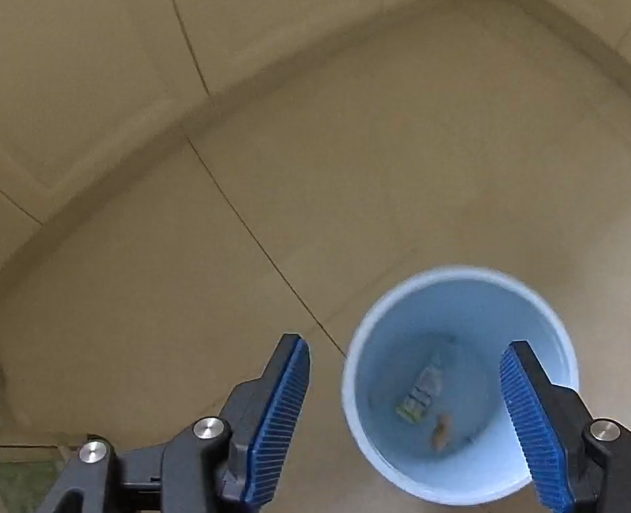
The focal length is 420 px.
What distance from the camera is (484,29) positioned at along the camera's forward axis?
0.739 m

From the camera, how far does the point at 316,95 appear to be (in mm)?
690

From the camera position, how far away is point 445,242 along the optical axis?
577 mm

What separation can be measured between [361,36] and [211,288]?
54.4 cm

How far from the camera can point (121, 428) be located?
1.730 feet

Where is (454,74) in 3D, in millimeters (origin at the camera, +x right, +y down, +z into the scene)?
(236, -325, 688)

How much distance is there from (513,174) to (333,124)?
295 millimetres

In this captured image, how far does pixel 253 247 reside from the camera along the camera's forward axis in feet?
1.975

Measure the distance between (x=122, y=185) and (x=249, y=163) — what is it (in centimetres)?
22.3

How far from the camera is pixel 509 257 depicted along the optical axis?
0.558 meters

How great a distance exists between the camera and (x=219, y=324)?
56.9 centimetres

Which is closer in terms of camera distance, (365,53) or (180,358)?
(180,358)

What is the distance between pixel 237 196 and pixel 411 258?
270 mm

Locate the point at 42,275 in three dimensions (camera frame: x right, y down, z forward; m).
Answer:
(-0.466, 0.034, 0.618)

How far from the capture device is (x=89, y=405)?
54.1 cm

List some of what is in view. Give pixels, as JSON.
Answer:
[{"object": "milk carton", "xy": [425, 388]}, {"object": "light blue bucket", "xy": [456, 275]}]
